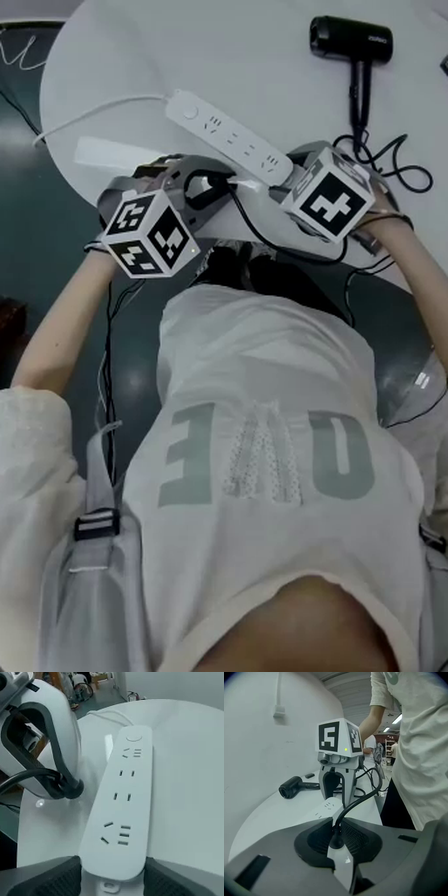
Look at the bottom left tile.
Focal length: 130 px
> Does the power strip at pixel (121, 797) fit in 21 millimeters of space side to side?
A. No B. Yes
A
